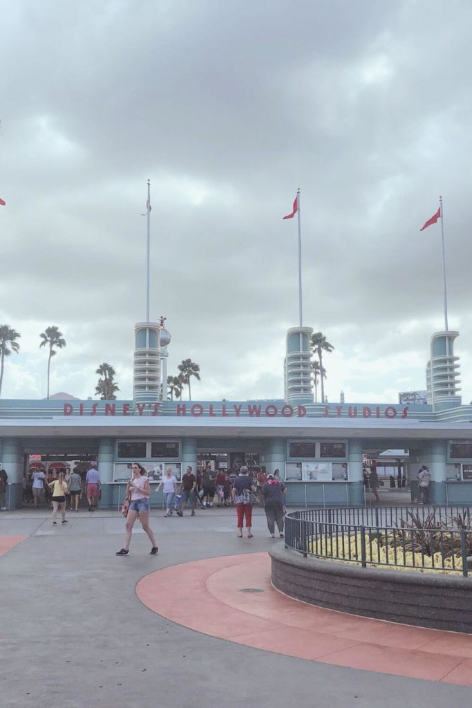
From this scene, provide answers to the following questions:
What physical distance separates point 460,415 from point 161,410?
593 inches

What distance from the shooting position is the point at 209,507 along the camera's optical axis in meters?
25.7

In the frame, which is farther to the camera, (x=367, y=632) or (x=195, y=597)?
(x=195, y=597)

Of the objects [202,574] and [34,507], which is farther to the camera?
[34,507]

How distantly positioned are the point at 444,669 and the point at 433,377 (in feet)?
106

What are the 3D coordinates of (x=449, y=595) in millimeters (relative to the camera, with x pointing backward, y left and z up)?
(-7523, -2429, -2748)

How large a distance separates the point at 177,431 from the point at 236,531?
7.95 metres

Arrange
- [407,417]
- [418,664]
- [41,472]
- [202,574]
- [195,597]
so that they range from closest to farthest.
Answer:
[418,664] → [195,597] → [202,574] → [41,472] → [407,417]

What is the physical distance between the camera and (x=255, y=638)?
23.6ft

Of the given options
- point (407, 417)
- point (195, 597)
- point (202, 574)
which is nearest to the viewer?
point (195, 597)

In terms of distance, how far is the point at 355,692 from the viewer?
5.48 metres

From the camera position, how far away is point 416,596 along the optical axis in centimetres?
774

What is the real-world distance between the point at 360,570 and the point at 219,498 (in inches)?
775

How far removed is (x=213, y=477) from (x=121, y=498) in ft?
11.9

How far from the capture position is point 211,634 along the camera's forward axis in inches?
291

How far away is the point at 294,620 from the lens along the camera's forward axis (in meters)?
8.04

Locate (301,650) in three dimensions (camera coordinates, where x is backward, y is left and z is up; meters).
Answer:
(-6.71, -0.67, -3.01)

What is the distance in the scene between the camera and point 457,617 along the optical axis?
24.5ft

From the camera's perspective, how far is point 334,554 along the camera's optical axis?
31.9ft

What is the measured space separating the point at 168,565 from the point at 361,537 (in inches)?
191

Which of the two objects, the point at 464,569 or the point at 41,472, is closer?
the point at 464,569

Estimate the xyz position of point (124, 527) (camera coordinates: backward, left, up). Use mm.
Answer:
(-18641, 3136, -4879)

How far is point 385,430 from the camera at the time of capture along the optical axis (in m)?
26.2
